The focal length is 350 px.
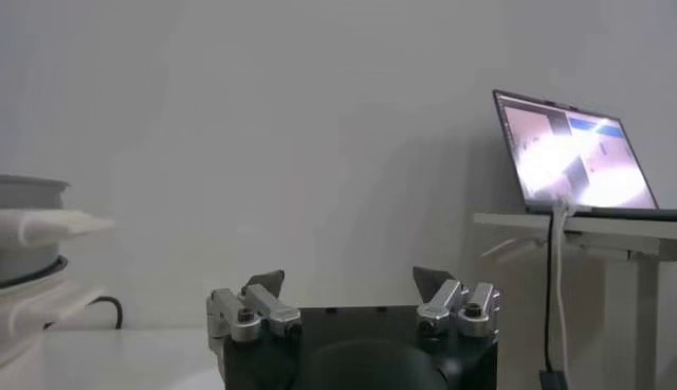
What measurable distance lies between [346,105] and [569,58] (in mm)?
563

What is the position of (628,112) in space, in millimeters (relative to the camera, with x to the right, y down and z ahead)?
(710, -217, 850)

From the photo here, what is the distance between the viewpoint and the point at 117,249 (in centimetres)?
55.5

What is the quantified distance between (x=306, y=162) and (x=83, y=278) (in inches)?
15.86

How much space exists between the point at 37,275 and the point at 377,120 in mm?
549

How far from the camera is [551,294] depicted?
0.439 meters

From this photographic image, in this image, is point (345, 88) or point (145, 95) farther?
point (345, 88)

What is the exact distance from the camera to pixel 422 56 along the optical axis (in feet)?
2.288

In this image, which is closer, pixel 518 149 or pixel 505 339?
pixel 518 149

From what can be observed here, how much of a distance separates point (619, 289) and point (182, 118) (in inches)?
28.54

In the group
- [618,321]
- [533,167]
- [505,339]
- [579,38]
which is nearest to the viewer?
[618,321]

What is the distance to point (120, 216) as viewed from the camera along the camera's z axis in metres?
0.557

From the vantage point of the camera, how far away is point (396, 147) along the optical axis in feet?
2.236

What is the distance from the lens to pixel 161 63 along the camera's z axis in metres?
0.570

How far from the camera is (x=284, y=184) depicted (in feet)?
2.050

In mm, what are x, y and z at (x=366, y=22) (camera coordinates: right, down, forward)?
(49, -341, 663)

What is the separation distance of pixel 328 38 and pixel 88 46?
392 mm

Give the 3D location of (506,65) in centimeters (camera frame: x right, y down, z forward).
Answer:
(36.0, -29.6, 75.5)

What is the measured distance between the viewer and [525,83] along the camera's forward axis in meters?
0.768

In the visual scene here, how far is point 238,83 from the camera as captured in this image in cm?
60.3

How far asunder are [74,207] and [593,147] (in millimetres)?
962

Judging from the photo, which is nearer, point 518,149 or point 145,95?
point 145,95

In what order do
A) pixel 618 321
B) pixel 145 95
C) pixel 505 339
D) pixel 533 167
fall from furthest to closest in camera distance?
pixel 505 339 > pixel 533 167 > pixel 145 95 > pixel 618 321
